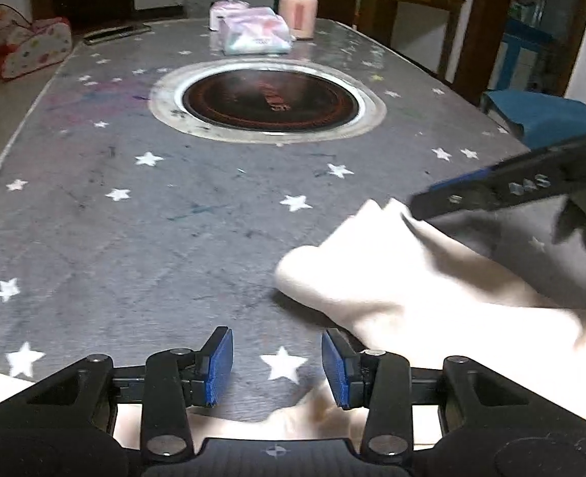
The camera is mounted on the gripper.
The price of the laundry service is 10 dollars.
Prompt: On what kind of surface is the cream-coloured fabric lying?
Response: The cream-coloured fabric is lying on a dark grey surface decorated with white stars.

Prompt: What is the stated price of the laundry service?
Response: The stated price of the laundry service is 10 dollars.

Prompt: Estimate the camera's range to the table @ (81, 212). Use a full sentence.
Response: The table @ (81, 212) lies at roughly 0.282 meters from the camera.

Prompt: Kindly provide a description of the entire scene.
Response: A grey covering with white stars stretches across the view, with a cream-coloured cloth in the foreground and a dark round design with a pale border farther back. Black gripper parts with blue accents appear at the bottom and on the right. Several small items stand at the far end, and wooden furniture is partly visible in the background.

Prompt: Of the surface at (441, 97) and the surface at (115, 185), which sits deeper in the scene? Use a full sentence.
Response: Between the surface at (115, 185) and the surface at (441, 97), the one that lies farther from the camera is the surface at (441, 97).

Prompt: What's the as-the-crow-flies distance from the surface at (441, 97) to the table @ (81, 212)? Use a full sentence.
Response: The surface at (441, 97) and the table @ (81, 212) sit about 0.549 meters from each other.

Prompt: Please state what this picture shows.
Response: The picture shows a black robotic gripper with blue-tipped fingers above a cream-coloured cloth on a grey, star-patterned surface.

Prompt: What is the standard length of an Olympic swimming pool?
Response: The standard length of an Olympic swimming pool is 50 metres.

